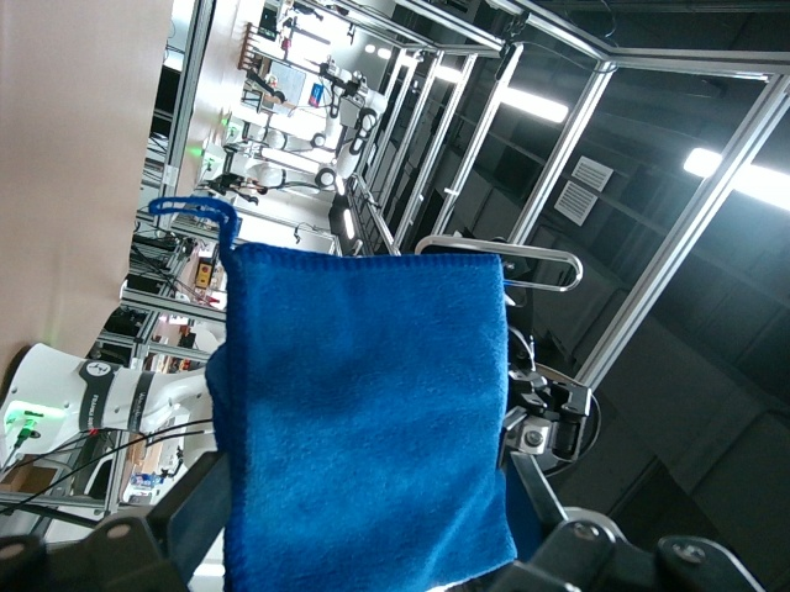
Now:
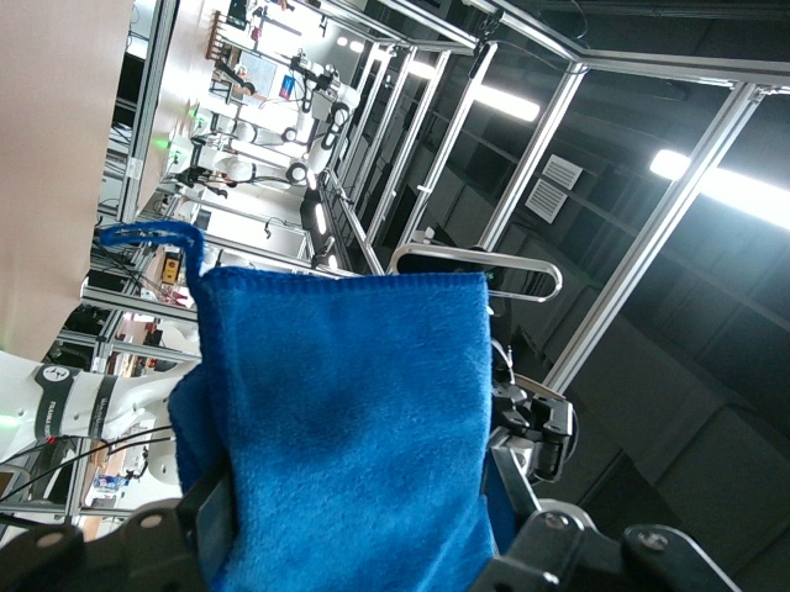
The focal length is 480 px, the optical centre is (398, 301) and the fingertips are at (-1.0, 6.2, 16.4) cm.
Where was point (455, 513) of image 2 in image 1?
[470, 482]
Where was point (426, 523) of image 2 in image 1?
[441, 489]
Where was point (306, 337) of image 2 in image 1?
[325, 309]
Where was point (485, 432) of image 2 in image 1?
[502, 407]
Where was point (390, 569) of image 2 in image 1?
[406, 530]
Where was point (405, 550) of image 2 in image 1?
[420, 514]
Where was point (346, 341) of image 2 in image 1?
[364, 314]
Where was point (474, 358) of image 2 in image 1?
[489, 335]
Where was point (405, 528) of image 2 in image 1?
[419, 492]
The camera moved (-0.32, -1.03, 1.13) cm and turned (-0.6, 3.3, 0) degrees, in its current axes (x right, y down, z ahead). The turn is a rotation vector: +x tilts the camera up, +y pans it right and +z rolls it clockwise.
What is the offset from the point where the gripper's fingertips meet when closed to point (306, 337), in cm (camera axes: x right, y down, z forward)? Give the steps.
Same point in image 1: (325, 309)
Lens distortion: small
Corrected for the turn = (325, 309) rotated by (0.6, -3.3, 0) degrees = (296, 304)
Parallax in y = 304 - 337 = -33 px
Pixels from centre = 304 - 301 = 3 px
Depth = (focal length * move down - pixels from centre * move ahead) / parallax = (480 * (-1.03) - 3 * 1.13) / (-33) = (-494.4 - 3.39) / (-33) = -497.79 / (-33) = 15.1 cm
Right of the camera = (x - centre x) * depth / focal length = (306 - 398) * 15.1 / 480 = -2.9 cm
Down from the camera = (y - centre y) * depth / focal length = (337 - 301) * 15.1 / 480 = 1.1 cm
Offset = (right, down, depth) - fingertips = (-2.9, 1.1, 15.1) - (-1.0, 6.2, 16.4) = (-1.9, -5.1, -1.3) cm
Between the fingers? no
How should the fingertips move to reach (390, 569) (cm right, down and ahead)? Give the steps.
Same point in image 1: (406, 530)
Lens distortion: small
Corrected for the turn = (406, 530) rotated by (0.6, -3.3, 0) degrees = (378, 524)
Parallax in y = 524 - 569 = -45 px
Pixels from centre = 524 - 301 = 223 px
Depth = (focal length * move down - pixels from centre * move ahead) / parallax = (480 * (-1.03) - 223 * 1.13) / (-45) = (-494.4 - 251.99) / (-45) = -746.39 / (-45) = 16.6 cm
Right of the camera = (x - centre x) * depth / focal length = (390 - 398) * 16.6 / 480 = -0.3 cm
Down from the camera = (y - centre y) * depth / focal length = (569 - 301) * 16.6 / 480 = 9.3 cm
Offset = (right, down, depth) - fingertips = (-0.3, 9.3, 16.6) - (-1.0, 6.2, 16.4) = (0.7, 3.1, 0.2) cm
Between the fingers? no
